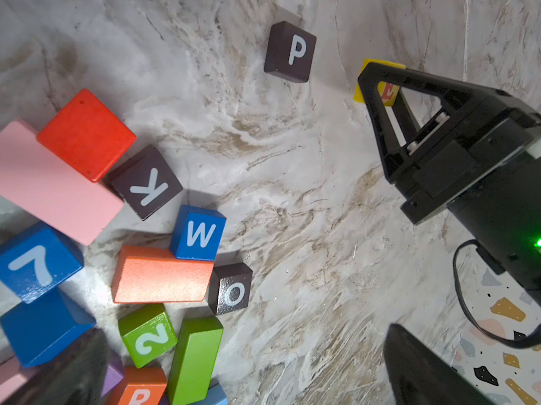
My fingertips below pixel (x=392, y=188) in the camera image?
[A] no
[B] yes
B
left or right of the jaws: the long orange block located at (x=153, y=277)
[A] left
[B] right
A
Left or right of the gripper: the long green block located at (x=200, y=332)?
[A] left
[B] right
A
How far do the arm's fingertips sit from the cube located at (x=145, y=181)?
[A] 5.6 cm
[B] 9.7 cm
B
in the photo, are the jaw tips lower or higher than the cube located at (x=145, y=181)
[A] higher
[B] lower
B
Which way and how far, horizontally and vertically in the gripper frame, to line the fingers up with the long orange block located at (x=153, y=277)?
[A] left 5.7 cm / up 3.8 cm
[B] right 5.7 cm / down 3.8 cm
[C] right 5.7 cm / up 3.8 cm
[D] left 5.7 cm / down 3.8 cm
D
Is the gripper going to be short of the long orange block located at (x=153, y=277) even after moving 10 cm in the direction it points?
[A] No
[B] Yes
A
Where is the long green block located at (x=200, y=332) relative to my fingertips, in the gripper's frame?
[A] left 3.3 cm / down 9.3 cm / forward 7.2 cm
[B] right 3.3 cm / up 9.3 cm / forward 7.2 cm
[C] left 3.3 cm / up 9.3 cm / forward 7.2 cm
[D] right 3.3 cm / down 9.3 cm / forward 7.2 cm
A
